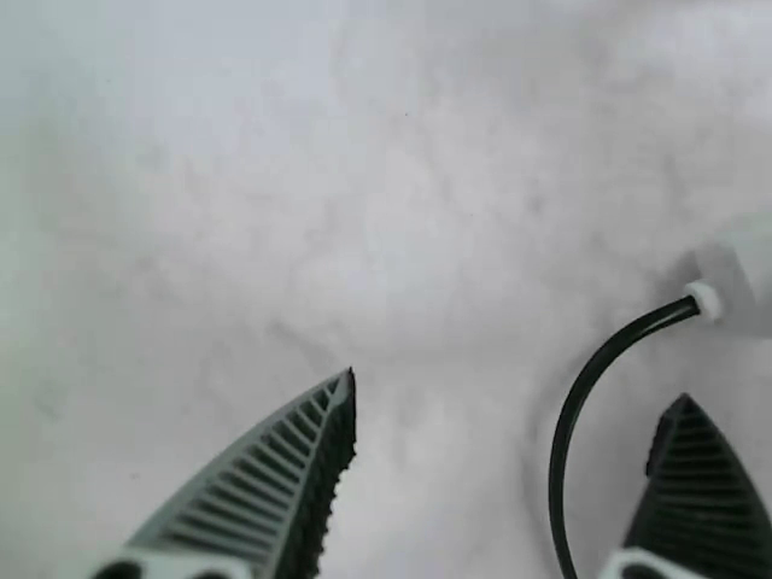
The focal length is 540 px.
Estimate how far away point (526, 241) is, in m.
0.160
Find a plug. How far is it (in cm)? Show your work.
Pixel: (732, 290)
Opposite edges: (728, 227), (728, 328)
Apparent span = 328 - 227 = 101 px
Actual span ≈ 2.9 cm
Depth = focal length × actual span / apparent span = 540 × 2.9 / 101 = 15.5 cm
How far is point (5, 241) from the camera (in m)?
0.174
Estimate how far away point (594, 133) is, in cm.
15.9
